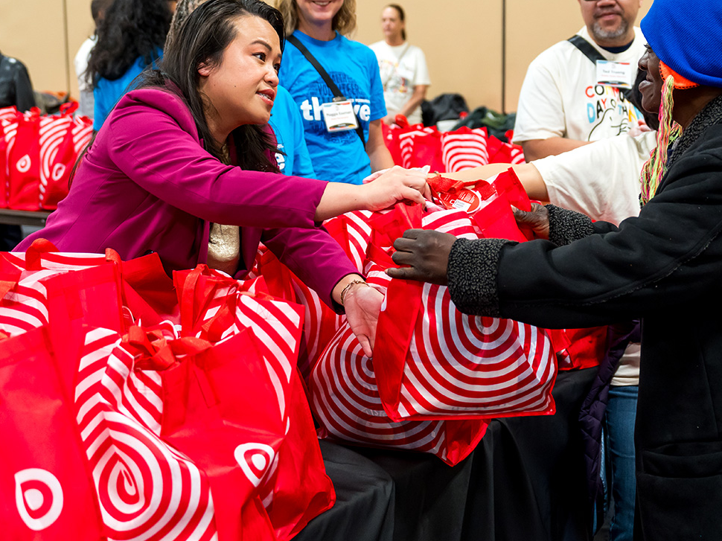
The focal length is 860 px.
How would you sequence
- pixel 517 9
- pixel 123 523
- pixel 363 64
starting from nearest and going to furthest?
1. pixel 123 523
2. pixel 363 64
3. pixel 517 9

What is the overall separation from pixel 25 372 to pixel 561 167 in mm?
1276

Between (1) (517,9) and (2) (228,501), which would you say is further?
(1) (517,9)

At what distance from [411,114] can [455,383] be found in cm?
600

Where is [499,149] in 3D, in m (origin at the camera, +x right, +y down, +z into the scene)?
(0.54, -0.47, 3.30)

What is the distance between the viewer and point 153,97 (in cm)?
150

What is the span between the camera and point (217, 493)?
40.7 inches

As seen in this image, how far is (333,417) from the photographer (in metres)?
1.52

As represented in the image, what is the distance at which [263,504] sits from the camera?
1162 mm

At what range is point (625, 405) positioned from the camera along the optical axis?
1984 millimetres

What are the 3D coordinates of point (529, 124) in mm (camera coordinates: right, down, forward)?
(601, -520, 3027)

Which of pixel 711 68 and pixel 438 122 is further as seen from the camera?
pixel 438 122

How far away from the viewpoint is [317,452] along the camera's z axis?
1.26m

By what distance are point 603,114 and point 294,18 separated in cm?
114

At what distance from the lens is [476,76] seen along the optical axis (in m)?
7.66

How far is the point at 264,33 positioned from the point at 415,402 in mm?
770

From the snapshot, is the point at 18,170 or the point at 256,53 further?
the point at 18,170

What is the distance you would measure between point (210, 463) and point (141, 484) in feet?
0.28

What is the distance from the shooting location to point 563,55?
119 inches

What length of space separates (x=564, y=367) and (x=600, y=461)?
230 mm

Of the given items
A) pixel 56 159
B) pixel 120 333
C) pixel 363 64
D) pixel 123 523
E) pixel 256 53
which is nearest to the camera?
pixel 123 523

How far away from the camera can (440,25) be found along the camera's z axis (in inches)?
303

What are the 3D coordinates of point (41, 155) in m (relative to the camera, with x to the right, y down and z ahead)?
(-1.40, -0.50, 3.78)
